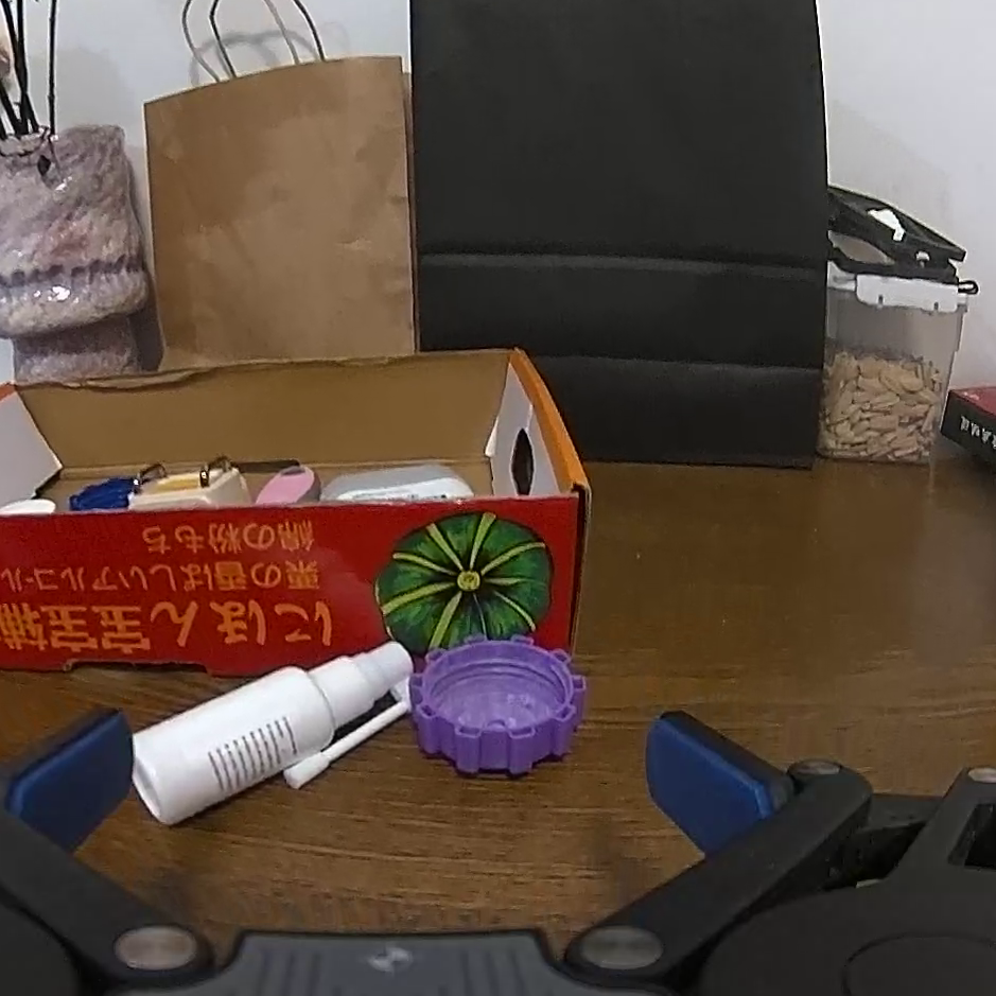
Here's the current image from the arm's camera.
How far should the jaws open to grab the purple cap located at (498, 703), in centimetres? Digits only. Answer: 5.3
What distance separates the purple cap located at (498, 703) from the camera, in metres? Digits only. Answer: 0.239
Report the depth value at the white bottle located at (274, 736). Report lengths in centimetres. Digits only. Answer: 22.6
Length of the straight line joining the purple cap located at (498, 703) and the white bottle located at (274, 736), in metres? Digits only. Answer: 0.069
